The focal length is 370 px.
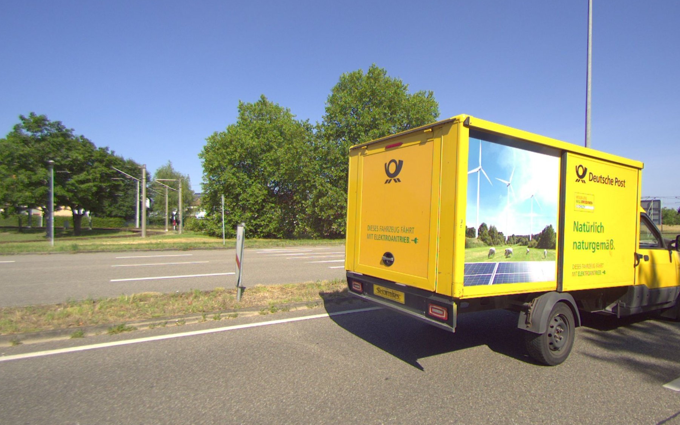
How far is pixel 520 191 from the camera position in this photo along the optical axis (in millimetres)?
3457

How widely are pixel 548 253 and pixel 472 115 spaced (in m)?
1.69

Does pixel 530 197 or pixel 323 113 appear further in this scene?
pixel 530 197

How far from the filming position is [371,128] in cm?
265

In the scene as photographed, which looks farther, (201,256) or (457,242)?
(201,256)

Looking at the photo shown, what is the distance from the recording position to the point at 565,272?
3888 mm

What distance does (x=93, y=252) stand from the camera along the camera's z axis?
16.3 metres

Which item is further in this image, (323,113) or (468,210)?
(468,210)

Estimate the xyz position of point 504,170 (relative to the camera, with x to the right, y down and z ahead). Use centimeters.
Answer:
(148, -36, 334)

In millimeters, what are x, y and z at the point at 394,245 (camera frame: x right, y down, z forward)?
(412, 234, 2786)

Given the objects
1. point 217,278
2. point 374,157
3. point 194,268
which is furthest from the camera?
point 194,268

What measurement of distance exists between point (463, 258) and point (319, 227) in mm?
1285

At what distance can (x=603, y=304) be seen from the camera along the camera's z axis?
445cm

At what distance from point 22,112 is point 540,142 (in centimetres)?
4699

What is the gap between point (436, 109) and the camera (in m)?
2.82

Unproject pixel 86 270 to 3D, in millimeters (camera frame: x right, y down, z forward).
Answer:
(-7079, 1545, 10345)

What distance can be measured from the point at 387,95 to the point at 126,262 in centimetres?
1238

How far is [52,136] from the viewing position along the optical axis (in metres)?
37.3

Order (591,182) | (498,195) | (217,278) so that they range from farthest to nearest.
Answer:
(217,278) → (591,182) → (498,195)

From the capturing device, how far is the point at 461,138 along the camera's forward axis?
3.15 metres

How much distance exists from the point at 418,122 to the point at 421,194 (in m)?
0.54

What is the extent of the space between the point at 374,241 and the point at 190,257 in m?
13.4

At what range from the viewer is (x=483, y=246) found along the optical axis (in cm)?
324
